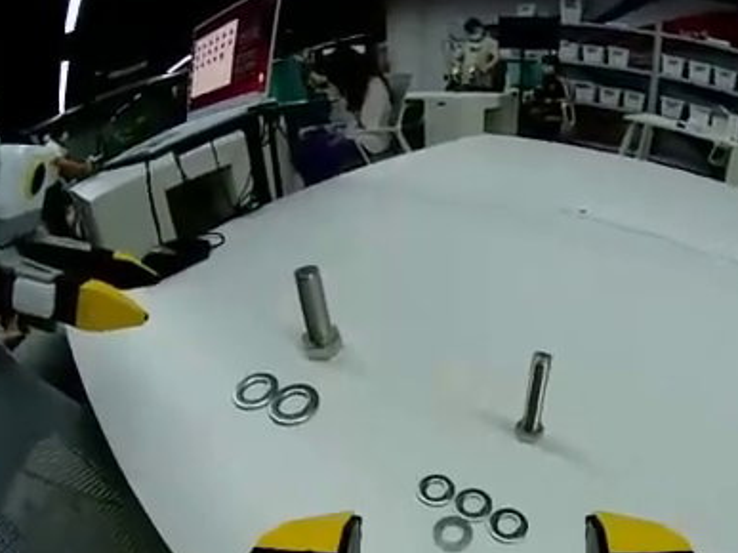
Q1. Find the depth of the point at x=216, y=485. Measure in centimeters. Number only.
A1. 21.0

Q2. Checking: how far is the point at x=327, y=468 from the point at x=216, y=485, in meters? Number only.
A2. 0.073

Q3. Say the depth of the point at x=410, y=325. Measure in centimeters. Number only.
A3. 32.2

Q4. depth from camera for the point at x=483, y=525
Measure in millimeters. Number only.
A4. 163

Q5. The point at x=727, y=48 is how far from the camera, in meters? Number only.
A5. 2.662

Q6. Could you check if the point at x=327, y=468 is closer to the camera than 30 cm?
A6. yes

